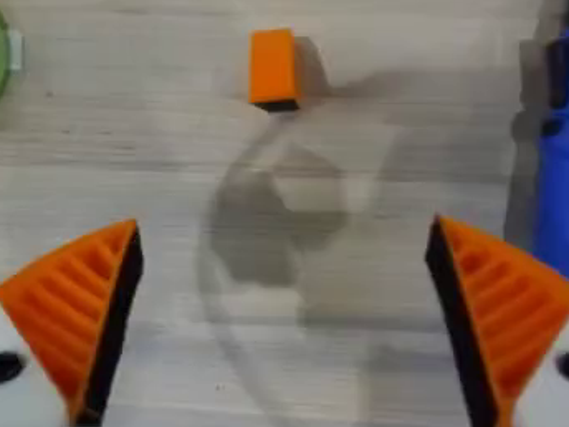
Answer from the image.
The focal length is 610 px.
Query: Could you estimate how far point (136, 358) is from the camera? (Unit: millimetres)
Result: Roughly 371 millimetres
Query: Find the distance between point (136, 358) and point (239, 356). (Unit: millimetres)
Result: Roughly 63 millimetres
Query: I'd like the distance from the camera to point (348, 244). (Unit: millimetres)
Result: Roughly 355 millimetres
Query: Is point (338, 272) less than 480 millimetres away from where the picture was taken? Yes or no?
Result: Yes
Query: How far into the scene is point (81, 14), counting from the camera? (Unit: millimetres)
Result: Roughly 348 millimetres
